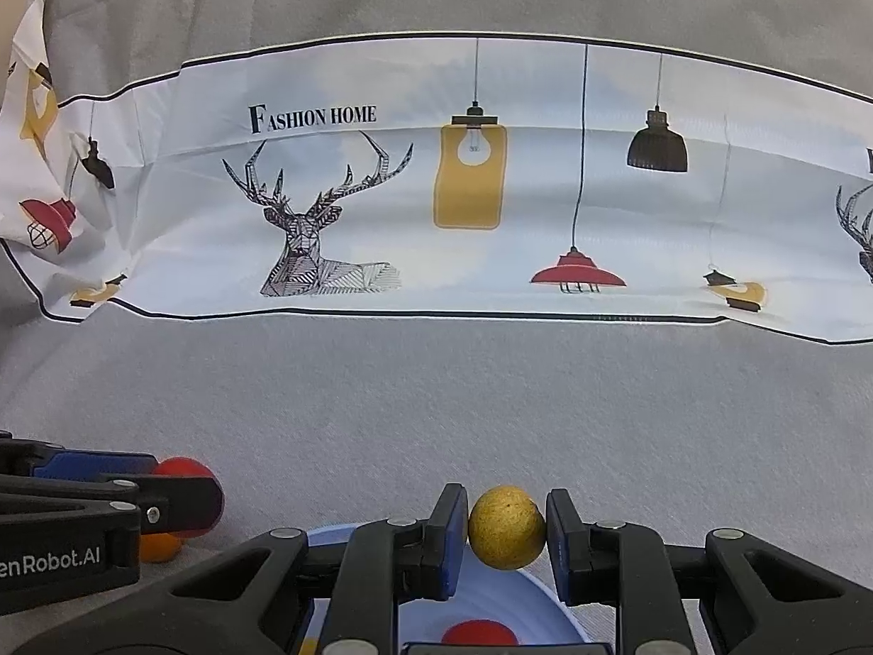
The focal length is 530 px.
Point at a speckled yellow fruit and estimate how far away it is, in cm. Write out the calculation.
Location: (506, 525)
Opposite edges: (484, 493), (526, 565)
Size in the image = √((526 - 484)² + (565 - 493)²) = 83 px
Actual size ≈ 2.3 cm
Depth = focal length × actual size / size in the image = 530 × 2.3 / 83 = 14.7 cm
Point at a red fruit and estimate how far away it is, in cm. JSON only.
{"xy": [471, 631], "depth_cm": 21.3}
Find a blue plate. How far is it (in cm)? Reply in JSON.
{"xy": [514, 599], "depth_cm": 23.4}
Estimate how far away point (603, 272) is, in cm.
46.8
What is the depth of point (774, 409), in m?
0.35
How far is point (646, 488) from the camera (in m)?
0.30
